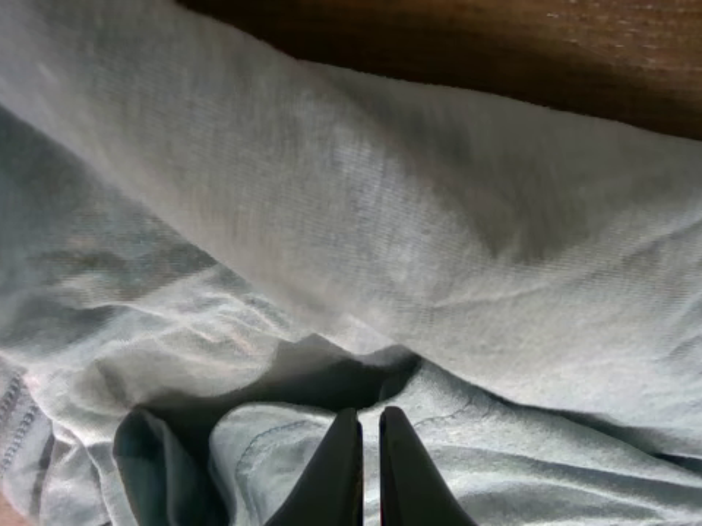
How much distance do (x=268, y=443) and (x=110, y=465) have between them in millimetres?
48

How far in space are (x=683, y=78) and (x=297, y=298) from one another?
0.095 m

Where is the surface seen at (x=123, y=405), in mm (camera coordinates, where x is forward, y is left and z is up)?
(135, 63, -40)

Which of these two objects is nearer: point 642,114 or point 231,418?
point 642,114

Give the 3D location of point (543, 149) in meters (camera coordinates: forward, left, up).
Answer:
(0.096, -0.040, 0.024)

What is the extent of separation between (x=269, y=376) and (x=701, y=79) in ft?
0.406

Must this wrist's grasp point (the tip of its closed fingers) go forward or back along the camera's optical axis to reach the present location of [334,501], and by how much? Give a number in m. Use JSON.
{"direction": "back", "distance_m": 0.035}

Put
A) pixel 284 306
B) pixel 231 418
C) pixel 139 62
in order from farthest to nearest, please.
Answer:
1. pixel 231 418
2. pixel 284 306
3. pixel 139 62

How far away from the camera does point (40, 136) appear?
0.328 feet

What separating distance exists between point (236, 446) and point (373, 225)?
0.083 m

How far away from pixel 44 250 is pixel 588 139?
0.121 m

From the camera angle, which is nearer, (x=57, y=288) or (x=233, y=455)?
(x=57, y=288)

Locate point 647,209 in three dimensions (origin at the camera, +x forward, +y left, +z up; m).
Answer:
(0.098, -0.063, 0.011)

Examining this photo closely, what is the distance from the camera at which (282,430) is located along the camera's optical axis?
0.445 ft

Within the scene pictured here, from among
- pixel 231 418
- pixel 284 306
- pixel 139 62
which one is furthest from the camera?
pixel 231 418

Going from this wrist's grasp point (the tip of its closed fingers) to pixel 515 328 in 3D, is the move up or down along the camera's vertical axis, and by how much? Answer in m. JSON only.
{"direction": "up", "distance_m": 0.019}

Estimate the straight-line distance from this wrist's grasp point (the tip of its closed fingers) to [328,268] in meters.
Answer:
0.034

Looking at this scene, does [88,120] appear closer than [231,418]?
Yes

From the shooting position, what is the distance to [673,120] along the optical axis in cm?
10.1

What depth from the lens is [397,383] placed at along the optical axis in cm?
12.7

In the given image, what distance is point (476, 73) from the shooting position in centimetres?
9.5

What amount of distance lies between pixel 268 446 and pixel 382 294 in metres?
0.066

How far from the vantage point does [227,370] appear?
0.128 meters

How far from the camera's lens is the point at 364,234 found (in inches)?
3.81

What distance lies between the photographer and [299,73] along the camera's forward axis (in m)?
0.088

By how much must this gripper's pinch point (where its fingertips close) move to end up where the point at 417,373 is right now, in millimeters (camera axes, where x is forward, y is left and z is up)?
(29, -13, 5)

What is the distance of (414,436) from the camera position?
79mm
